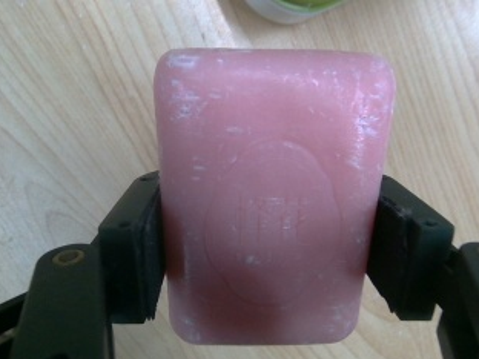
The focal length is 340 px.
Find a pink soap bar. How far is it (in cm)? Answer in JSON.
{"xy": [275, 117], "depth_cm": 6.0}
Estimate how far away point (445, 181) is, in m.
0.17
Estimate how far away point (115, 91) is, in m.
0.14
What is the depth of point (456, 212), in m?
0.18
